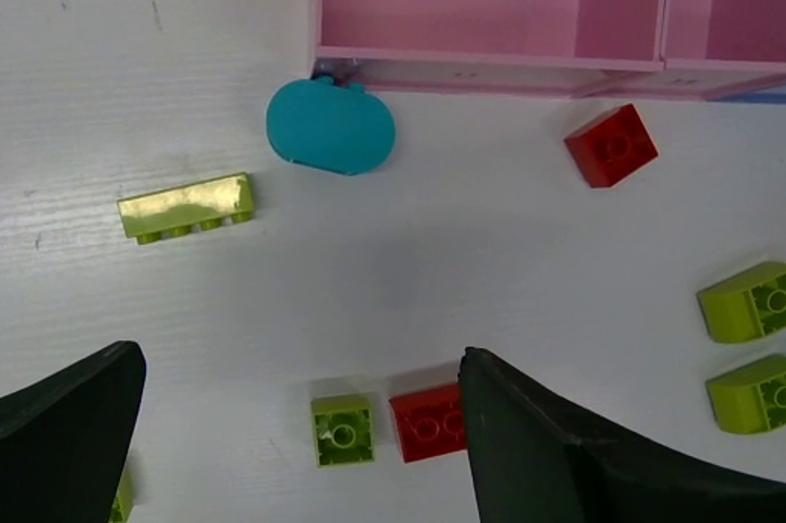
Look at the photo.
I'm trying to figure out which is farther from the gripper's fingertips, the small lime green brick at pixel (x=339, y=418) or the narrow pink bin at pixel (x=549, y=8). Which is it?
The narrow pink bin.
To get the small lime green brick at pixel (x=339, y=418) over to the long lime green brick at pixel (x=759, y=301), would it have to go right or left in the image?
Right.
